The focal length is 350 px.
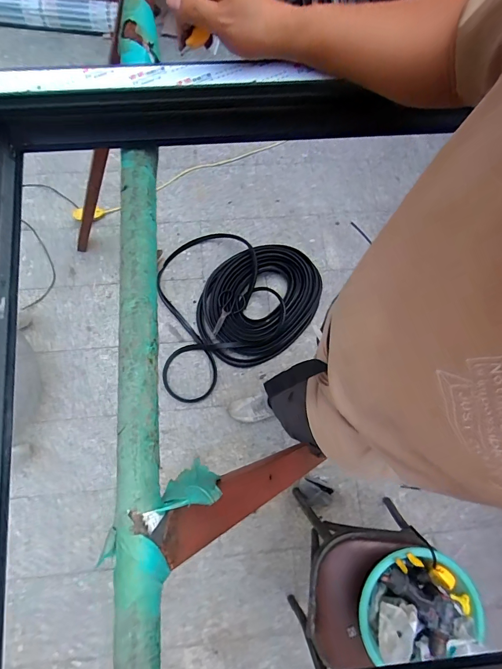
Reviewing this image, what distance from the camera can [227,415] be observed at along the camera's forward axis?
148.8 cm

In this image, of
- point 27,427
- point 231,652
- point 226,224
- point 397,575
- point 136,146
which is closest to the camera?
point 136,146

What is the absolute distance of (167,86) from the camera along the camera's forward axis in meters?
0.443

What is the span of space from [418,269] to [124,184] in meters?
0.410

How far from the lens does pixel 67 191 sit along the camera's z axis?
1.725m

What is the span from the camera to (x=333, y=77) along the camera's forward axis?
457 mm

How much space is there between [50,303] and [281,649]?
66.43 inches

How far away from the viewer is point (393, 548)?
39.83 inches

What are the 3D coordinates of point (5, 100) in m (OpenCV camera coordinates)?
(-0.312, -0.296, 0.438)

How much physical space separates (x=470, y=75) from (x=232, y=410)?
4.198ft

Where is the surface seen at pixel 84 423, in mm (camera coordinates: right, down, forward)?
(-706, 376, 1464)

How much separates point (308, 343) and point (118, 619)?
1.276m

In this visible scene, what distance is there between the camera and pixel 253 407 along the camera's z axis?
4.648 ft

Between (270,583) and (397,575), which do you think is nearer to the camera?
(397,575)

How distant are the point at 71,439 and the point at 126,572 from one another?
1.207 metres

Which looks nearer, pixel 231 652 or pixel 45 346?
pixel 231 652

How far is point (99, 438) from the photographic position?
1452 millimetres

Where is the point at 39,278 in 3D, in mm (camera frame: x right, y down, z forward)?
(-979, -262, 1599)

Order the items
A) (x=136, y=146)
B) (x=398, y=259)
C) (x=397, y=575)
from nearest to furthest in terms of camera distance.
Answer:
(x=398, y=259) < (x=136, y=146) < (x=397, y=575)

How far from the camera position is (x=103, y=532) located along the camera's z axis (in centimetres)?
135.2

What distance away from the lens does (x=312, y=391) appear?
2.055ft

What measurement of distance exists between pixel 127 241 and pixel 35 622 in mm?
1608

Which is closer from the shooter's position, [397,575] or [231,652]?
[397,575]
